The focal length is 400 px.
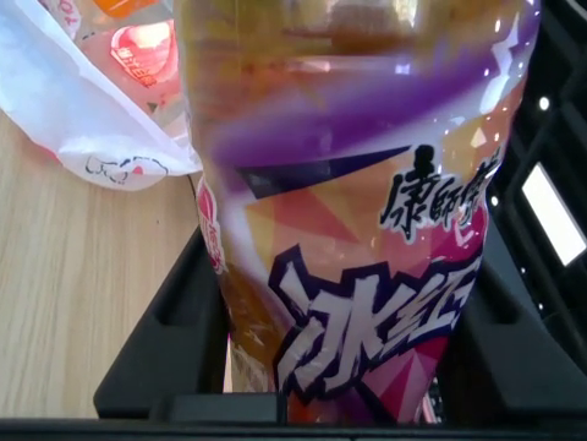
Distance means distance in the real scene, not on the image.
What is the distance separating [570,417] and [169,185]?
15.85 inches

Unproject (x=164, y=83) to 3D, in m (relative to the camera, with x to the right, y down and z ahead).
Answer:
(-0.094, -0.099, 0.296)

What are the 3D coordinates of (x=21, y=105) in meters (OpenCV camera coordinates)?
(-0.142, -0.060, 0.212)

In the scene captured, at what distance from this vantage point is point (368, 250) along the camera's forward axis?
6.8cm

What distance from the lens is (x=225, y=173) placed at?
6.7cm

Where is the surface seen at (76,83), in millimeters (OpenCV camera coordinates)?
(-126, -80, 237)

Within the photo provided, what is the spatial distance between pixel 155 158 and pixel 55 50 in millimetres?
85

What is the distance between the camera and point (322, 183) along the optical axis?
0.06 meters

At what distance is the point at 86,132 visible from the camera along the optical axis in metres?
0.24

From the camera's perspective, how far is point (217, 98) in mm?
62

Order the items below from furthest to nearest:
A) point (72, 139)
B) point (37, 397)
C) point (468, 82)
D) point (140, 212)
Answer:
point (140, 212) → point (72, 139) → point (37, 397) → point (468, 82)

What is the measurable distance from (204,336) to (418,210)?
0.05m

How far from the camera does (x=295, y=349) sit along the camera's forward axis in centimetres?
8.0

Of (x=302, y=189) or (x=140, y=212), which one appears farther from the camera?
(x=140, y=212)

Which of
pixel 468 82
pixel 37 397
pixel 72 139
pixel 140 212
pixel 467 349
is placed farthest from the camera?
pixel 140 212

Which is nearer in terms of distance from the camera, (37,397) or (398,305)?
(398,305)

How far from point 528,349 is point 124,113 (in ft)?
0.85

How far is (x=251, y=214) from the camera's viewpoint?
0.225 ft

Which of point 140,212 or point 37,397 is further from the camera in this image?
point 140,212

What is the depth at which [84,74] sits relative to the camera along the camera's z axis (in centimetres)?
24.0

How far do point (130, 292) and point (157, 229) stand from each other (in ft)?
0.28

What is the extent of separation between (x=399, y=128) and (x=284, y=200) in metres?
0.02

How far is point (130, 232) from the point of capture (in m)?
0.32
